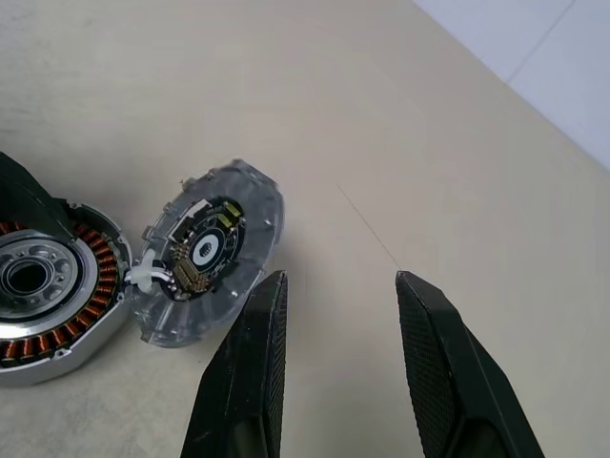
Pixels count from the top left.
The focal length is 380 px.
nearer of the surface at <94, 401> and the surface at <147, 325> - the surface at <147, 325>
the surface at <512, 72>–the surface at <162, 387> distance - 21.0 in
the surface at <130, 395> range from camera - 6.9 in
farther object (the surface at <512, 72> | the surface at <173, 248>) - the surface at <512, 72>
the surface at <162, 387> distance from viewpoint - 7.1 in
